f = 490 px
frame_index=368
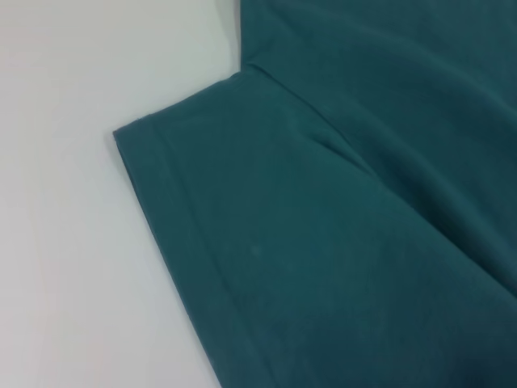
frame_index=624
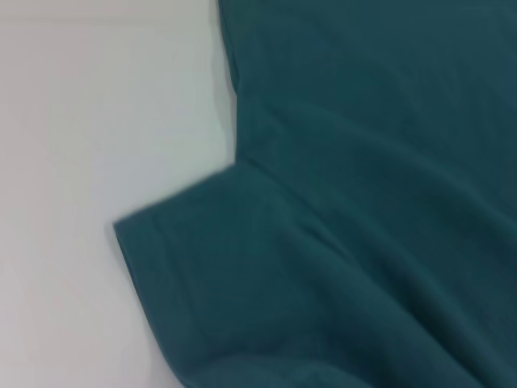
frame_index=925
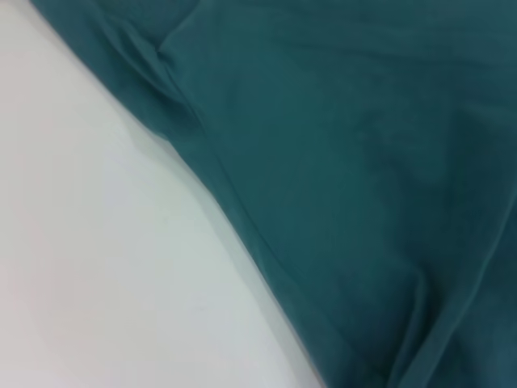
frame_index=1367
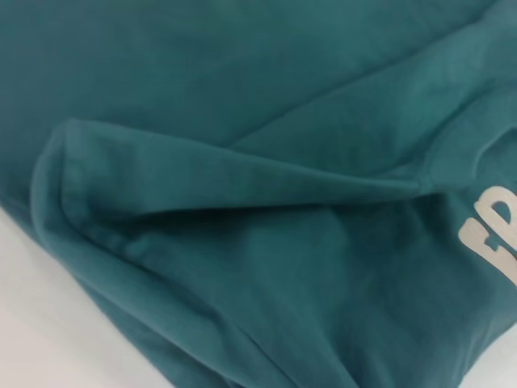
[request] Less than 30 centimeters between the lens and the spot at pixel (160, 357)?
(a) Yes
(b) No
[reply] (a) Yes
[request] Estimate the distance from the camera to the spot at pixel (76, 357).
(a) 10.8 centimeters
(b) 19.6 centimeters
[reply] (b) 19.6 centimeters
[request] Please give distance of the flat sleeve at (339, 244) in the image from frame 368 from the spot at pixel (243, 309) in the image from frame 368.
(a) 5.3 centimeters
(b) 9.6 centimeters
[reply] (a) 5.3 centimeters
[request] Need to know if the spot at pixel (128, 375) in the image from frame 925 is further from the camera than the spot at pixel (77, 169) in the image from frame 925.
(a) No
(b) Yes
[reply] (a) No
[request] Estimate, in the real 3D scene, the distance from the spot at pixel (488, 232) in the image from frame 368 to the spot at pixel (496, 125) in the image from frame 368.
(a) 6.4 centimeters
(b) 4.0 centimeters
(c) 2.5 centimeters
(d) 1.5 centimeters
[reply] (a) 6.4 centimeters
